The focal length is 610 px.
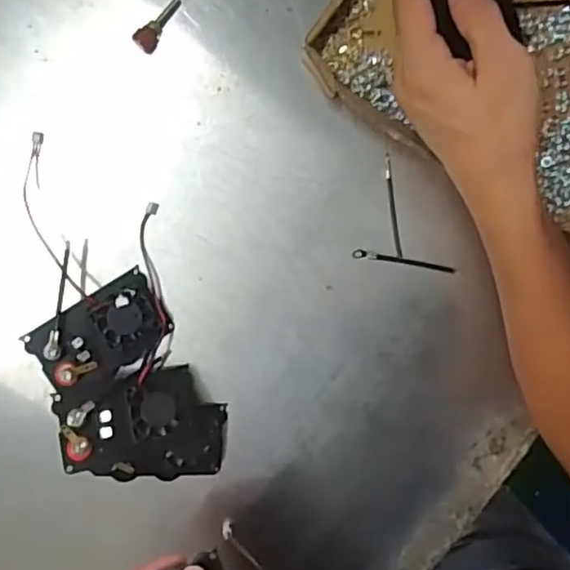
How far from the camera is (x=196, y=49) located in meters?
0.41

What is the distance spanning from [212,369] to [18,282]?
0.17 meters

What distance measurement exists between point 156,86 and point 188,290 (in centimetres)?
14.3

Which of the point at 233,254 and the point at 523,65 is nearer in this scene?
the point at 523,65

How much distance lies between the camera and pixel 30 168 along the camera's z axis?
410 mm

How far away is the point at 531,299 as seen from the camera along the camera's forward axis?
37.7 cm

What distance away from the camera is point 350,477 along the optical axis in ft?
1.53

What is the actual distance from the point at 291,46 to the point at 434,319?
0.22 m

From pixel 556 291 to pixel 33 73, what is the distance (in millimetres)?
362

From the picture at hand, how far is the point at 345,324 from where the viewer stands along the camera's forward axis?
44.6 cm

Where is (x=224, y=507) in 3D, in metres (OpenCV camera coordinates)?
(-0.046, 0.165, 0.462)

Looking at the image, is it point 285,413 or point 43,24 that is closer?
point 43,24

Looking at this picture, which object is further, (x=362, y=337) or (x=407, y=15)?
(x=362, y=337)

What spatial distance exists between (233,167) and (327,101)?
0.256 ft

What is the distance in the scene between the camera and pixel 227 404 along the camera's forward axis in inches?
17.89

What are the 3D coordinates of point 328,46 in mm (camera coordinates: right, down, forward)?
(29, -161, 409)

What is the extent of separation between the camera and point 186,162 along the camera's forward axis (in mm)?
424

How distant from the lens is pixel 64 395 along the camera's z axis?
413 millimetres

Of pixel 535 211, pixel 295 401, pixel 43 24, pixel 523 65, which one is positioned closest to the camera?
pixel 523 65

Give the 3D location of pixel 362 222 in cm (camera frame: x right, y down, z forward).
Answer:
(5.4, -4.4, 43.5)

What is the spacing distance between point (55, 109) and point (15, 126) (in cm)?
2.9

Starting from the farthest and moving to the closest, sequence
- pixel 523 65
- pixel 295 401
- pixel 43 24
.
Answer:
1. pixel 295 401
2. pixel 43 24
3. pixel 523 65

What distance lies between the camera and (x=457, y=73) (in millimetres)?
326
